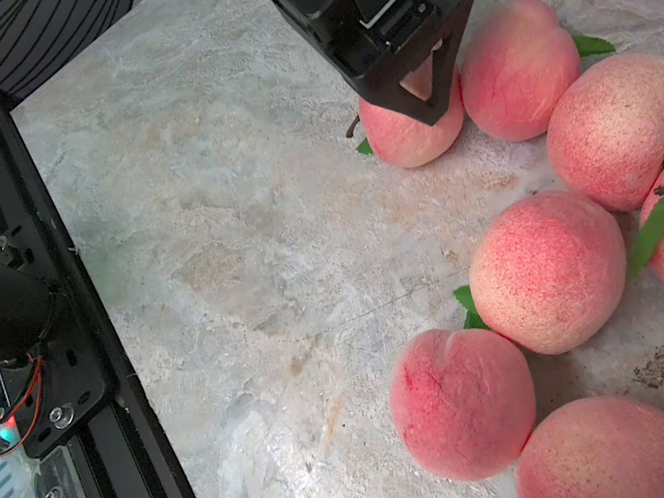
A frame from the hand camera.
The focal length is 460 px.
* **farther-by the point at (77, 63) vs the point at (529, 295):** 0.352 meters
* **farther-by the point at (500, 393) vs the point at (608, 444):** 0.029 meters
* **farther-by the point at (121, 126) vs the point at (66, 319):** 0.095 meters
* **depth reading for the point at (326, 53):** 0.224 meters
